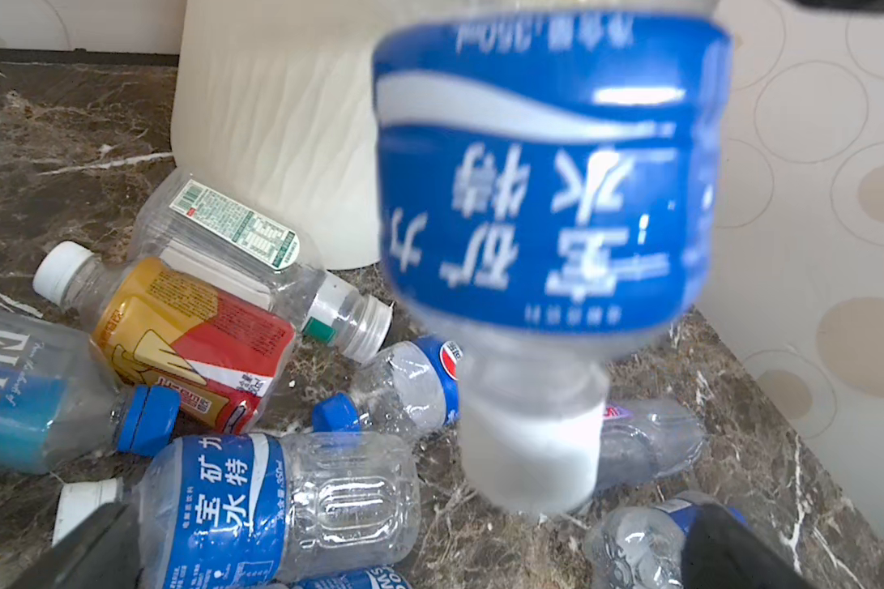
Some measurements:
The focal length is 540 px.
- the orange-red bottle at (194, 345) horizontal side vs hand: Left
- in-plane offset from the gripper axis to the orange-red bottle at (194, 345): Left 10.7 centimetres; down 8.7 centimetres
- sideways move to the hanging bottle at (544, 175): Right 2.1 centimetres
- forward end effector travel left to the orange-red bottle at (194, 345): 16.1 centimetres
